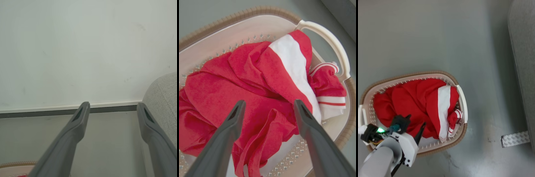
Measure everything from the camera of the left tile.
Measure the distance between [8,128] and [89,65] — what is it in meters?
0.639

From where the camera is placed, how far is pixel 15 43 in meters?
0.610

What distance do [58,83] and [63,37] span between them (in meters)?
0.230

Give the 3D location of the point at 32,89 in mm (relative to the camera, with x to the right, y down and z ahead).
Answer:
(-302, 6, 728)

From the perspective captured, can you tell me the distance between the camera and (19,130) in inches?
30.17

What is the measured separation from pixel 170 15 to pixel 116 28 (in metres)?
0.205

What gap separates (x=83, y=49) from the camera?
0.552 metres

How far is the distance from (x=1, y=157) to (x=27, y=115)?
0.272 m

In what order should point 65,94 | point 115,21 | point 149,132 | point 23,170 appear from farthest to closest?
point 65,94 → point 115,21 → point 23,170 → point 149,132

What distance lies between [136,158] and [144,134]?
0.463 metres

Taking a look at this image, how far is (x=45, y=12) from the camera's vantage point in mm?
513

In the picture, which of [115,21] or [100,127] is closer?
[115,21]

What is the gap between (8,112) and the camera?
0.847 m

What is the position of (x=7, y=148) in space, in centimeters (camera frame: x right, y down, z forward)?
(-41.4, 30.6, 66.6)

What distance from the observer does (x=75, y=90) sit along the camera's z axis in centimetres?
67.5

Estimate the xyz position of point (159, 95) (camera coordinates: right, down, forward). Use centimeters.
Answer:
(16.3, 1.6, 25.3)

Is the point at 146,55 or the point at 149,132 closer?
the point at 149,132

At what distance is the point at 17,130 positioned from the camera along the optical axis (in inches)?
30.38

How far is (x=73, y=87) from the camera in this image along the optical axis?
0.666 m

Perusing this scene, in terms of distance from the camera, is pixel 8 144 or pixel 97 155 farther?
pixel 8 144

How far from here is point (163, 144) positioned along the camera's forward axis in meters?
0.057

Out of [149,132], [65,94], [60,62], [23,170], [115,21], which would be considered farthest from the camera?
[65,94]

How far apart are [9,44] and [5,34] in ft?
0.138
